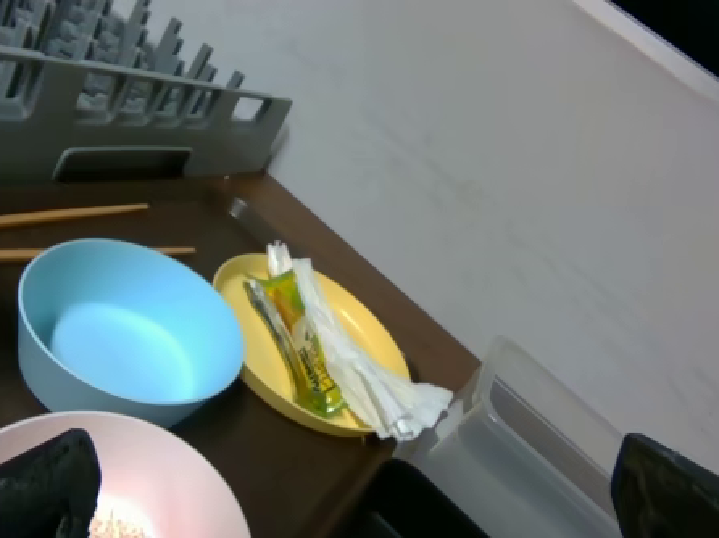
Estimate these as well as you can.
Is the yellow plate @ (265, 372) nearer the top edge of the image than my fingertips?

Yes

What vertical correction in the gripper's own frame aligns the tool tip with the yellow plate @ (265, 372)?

Down: 5.5 inches

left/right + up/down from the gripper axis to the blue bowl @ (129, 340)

Left: 5.3 inches, then down: 3.6 inches

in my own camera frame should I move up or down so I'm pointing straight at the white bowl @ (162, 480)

Down

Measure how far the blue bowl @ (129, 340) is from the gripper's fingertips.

About 10.3 inches

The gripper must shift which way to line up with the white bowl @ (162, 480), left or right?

Left

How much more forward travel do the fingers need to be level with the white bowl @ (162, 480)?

About 4.2 inches

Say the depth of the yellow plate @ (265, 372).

About 14.7 inches

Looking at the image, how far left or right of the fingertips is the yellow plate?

Left: 2.4 inches

